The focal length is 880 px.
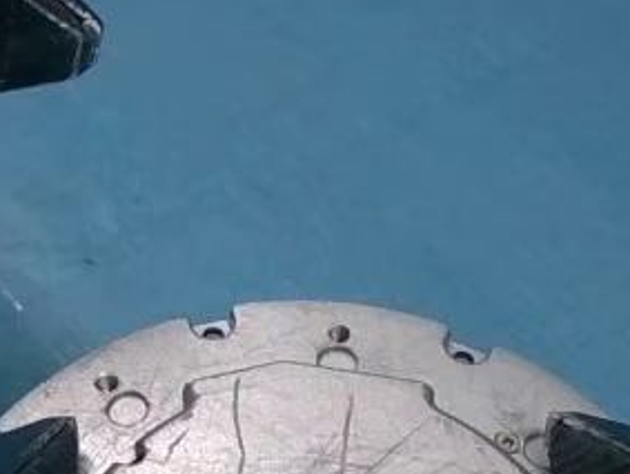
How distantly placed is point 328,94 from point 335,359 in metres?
0.128

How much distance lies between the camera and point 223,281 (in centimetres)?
17.5

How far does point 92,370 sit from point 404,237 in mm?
96

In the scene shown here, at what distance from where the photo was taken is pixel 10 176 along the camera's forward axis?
0.190 metres

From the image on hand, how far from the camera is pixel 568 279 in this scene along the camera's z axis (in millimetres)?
190

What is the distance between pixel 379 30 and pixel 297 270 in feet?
0.331

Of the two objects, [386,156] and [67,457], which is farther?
[386,156]

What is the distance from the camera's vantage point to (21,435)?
0.092m

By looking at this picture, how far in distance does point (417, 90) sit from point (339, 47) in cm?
2.6

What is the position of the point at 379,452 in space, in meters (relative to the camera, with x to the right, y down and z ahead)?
(0.007, 0.024, 0.097)

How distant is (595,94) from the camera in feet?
0.798

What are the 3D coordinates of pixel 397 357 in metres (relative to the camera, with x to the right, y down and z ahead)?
(0.010, 0.015, 0.111)

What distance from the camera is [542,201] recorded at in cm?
20.6

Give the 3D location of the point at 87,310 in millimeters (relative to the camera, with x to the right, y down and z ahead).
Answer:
(-43, 14, 165)

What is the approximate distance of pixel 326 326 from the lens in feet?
0.374

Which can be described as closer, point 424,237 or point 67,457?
point 67,457

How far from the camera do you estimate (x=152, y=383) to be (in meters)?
0.106

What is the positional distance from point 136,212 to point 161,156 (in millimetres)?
20

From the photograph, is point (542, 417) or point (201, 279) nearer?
point (542, 417)

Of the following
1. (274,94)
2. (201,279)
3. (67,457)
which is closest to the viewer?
(67,457)

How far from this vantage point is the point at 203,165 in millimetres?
200

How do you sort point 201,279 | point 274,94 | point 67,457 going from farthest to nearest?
point 274,94 → point 201,279 → point 67,457

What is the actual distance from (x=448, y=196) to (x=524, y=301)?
0.032 meters
